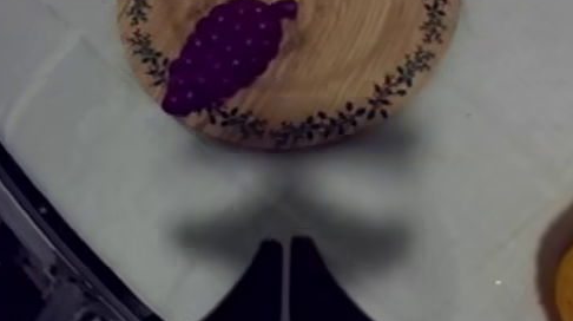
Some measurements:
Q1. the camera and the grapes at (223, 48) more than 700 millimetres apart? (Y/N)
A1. N

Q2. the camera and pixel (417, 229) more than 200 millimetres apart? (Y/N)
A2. Y

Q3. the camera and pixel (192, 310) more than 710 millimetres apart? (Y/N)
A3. N

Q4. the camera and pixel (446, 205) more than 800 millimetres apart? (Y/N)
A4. N

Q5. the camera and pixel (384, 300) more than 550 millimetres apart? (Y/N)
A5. N

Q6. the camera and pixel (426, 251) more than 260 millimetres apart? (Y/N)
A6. Y

